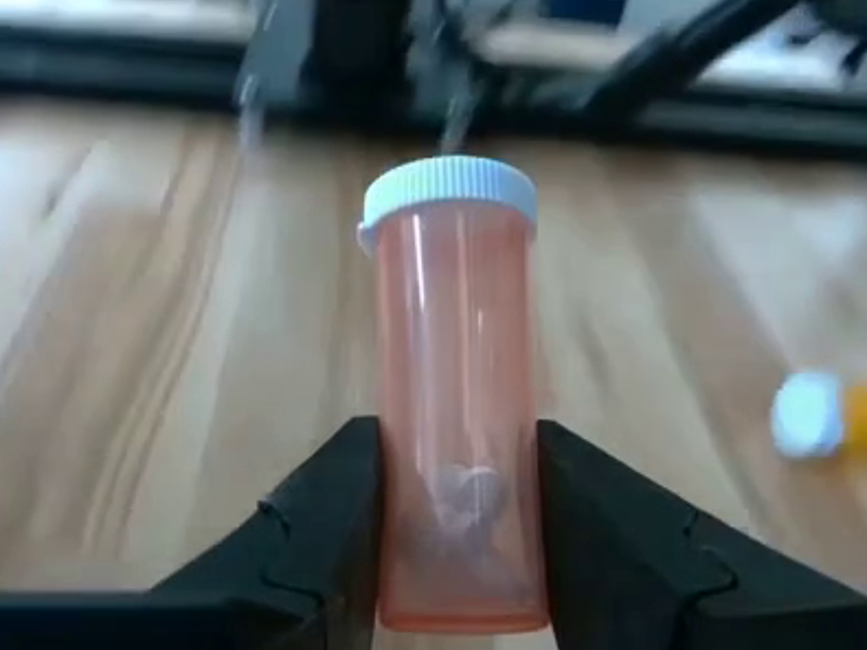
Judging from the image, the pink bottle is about 7 centimeters long.
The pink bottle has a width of 2 centimeters.
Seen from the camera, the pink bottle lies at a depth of 10 centimeters.
